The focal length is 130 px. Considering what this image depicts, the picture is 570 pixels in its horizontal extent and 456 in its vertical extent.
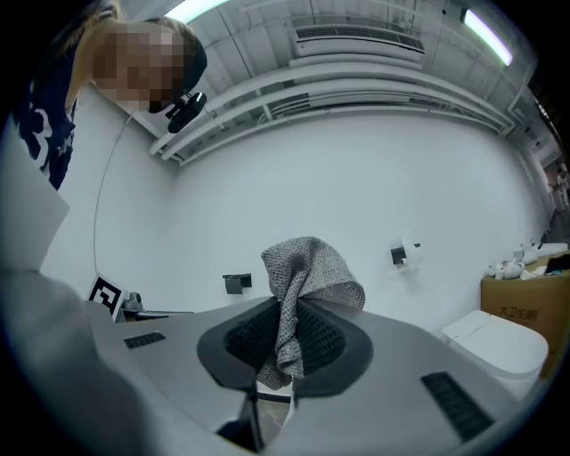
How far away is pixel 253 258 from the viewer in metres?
1.011

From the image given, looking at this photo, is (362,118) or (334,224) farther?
(362,118)

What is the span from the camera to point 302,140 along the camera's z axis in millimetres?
1210

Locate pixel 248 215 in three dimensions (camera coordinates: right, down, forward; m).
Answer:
(-0.329, -0.118, 1.121)

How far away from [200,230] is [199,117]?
1205mm

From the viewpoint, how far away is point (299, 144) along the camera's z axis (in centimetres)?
120.1

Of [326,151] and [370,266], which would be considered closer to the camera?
[370,266]

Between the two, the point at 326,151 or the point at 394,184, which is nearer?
the point at 394,184

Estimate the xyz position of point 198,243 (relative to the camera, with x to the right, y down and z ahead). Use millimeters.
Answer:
(-882, 144, 1188)

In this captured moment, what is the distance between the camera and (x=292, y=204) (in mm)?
1052

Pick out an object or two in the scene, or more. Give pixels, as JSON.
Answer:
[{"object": "grey knitted cloth", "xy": [307, 266]}]

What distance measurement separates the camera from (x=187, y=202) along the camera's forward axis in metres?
1.392

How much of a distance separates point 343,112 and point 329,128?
359mm

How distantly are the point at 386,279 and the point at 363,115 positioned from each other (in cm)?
166.1

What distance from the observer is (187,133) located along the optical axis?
4.222 ft

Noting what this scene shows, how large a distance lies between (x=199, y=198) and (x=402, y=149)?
216.3 cm

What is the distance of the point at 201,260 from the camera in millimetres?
1127

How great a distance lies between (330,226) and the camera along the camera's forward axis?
0.936m
